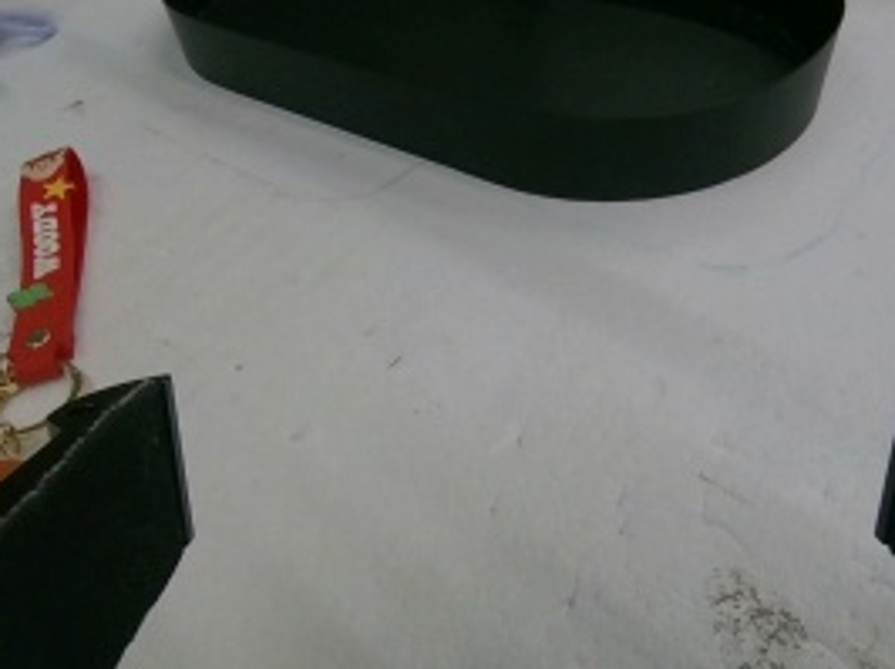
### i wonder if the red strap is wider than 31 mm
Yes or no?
No

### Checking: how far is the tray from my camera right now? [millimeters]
282 mm

